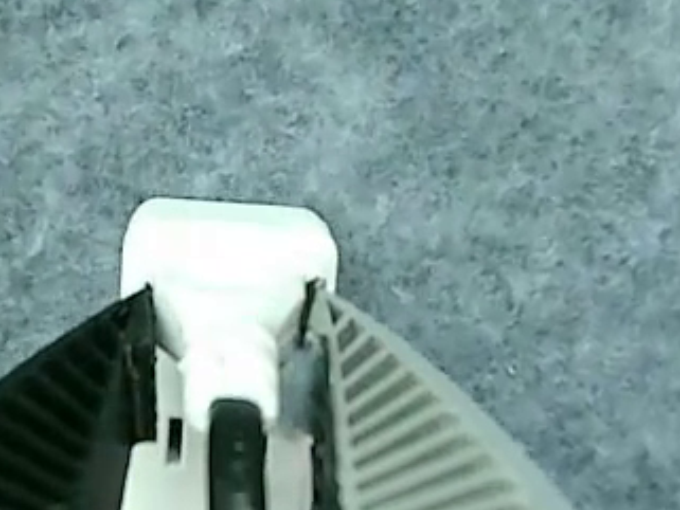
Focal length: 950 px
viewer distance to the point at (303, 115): 141 millimeters
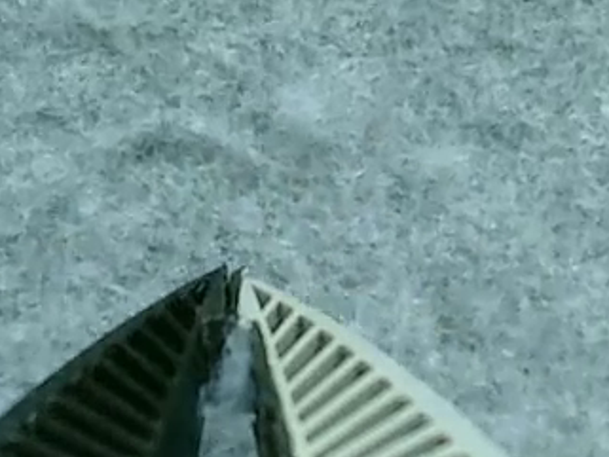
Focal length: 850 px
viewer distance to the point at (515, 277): 128 millimeters
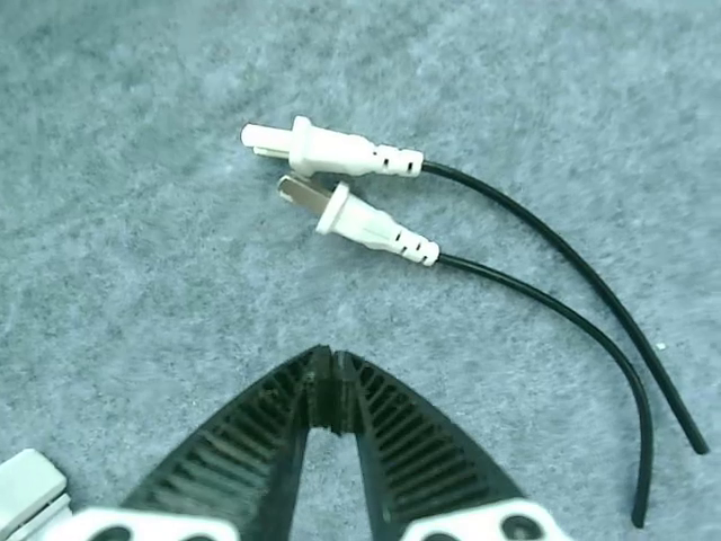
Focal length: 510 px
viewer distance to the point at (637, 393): 157 millimeters
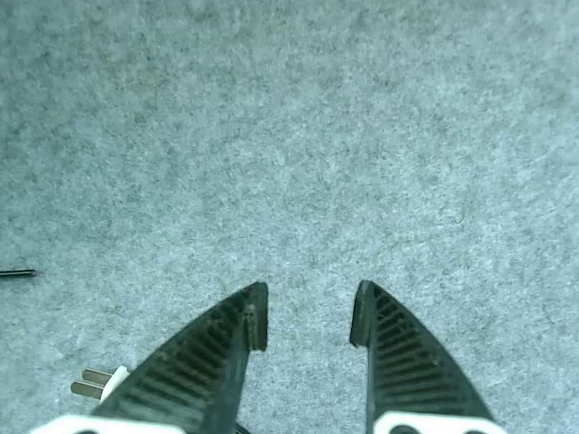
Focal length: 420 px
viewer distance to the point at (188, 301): 207 millimeters
